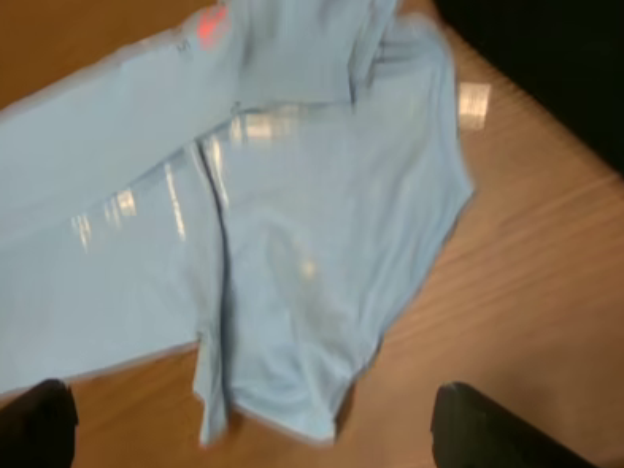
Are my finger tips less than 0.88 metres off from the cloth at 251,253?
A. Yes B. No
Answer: A
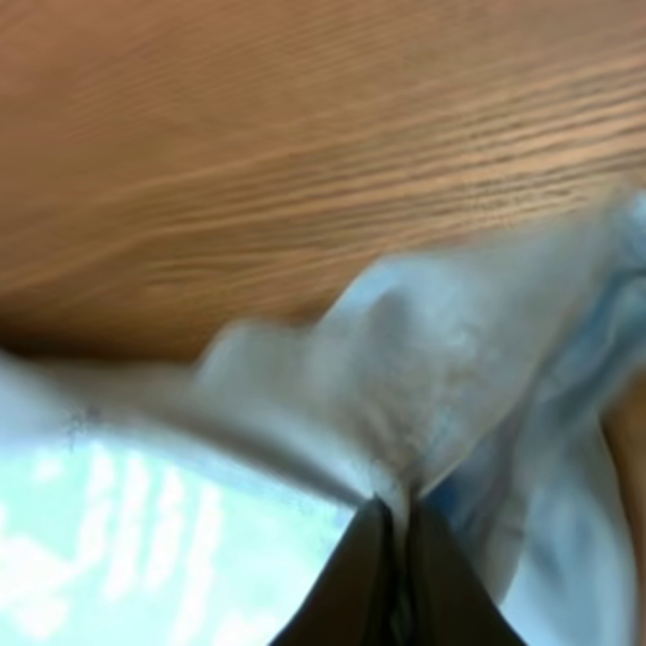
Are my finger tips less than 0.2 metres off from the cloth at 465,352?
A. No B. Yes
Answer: B
